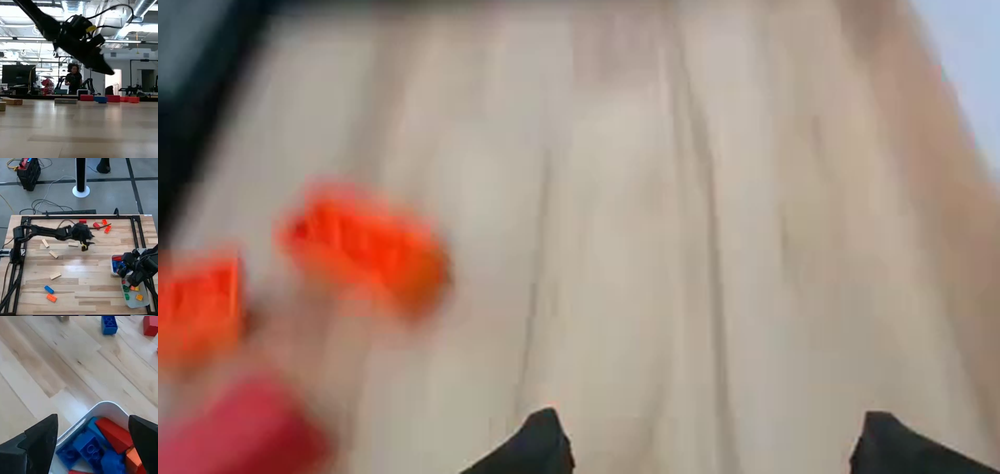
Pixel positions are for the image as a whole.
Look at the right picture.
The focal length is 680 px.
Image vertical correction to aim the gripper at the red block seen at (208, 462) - down
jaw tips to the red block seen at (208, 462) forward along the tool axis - 3.1 inches
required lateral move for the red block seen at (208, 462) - left
